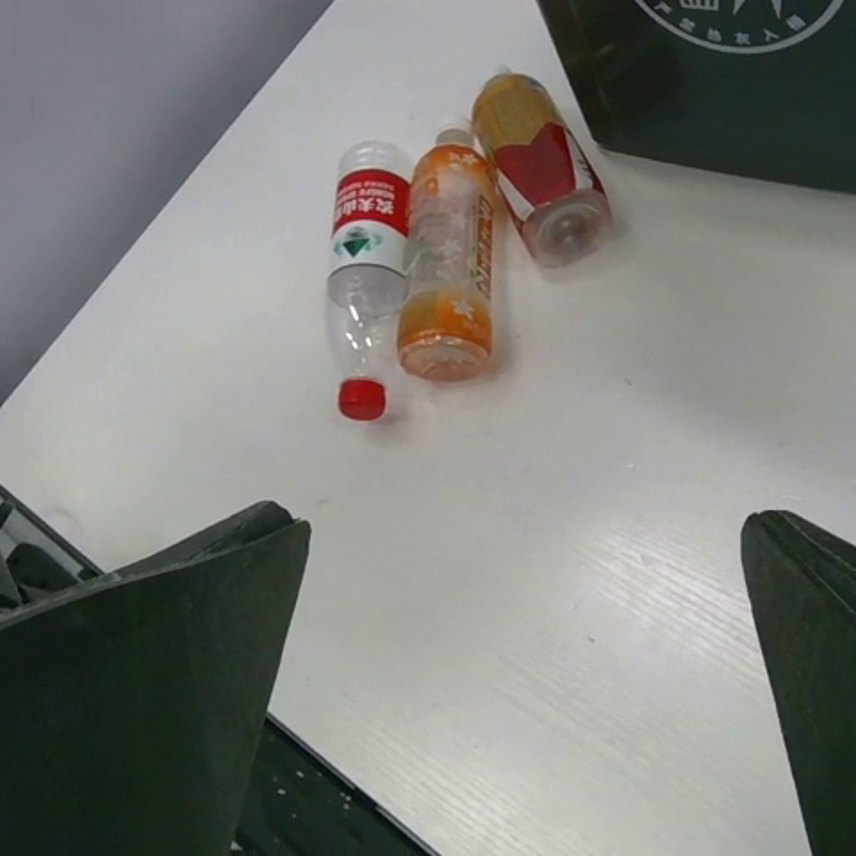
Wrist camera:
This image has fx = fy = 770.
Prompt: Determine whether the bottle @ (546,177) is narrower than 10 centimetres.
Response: Yes

